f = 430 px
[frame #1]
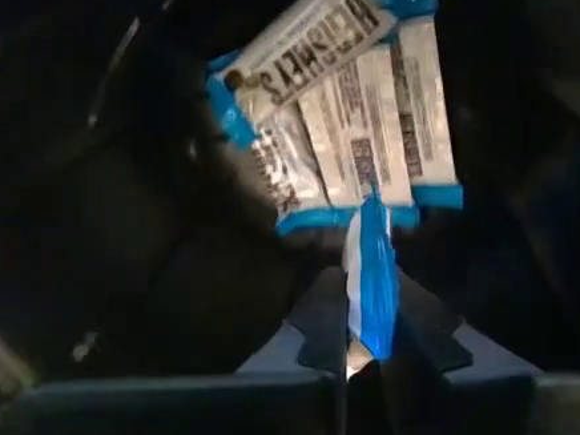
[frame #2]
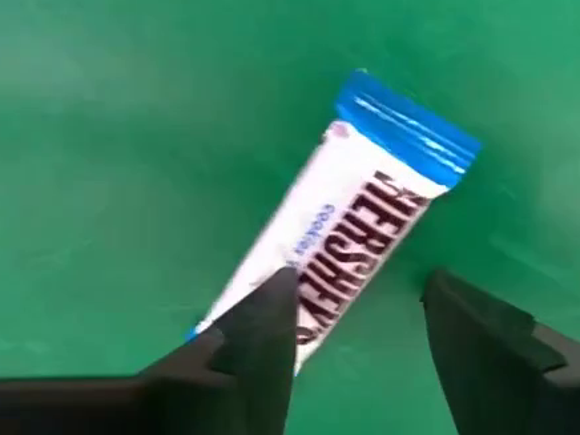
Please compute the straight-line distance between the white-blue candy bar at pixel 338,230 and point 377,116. About 2.6 centimetres.
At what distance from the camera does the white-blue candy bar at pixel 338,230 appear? About 9.6 centimetres.
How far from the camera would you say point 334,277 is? About 10.0 centimetres.
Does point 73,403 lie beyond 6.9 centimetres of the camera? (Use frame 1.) Nope.
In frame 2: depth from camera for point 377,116 About 9.0 centimetres.
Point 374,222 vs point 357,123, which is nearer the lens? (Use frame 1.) Point 374,222.
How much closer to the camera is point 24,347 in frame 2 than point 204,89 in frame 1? 3.8 centimetres.
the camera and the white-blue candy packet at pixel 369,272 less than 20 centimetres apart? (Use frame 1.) Yep.
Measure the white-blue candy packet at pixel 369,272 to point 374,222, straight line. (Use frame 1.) About 1.2 centimetres.
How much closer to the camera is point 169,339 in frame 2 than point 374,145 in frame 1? 5.0 centimetres.
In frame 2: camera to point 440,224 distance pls About 10.8 centimetres.
